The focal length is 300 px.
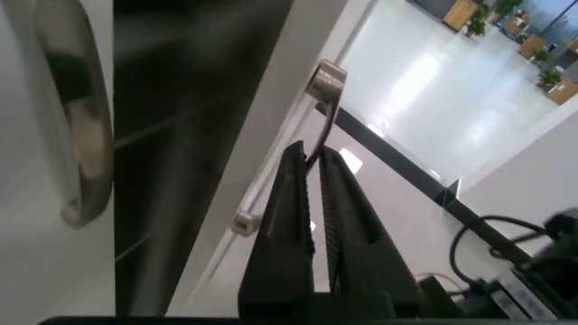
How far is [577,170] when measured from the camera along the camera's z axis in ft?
3.551
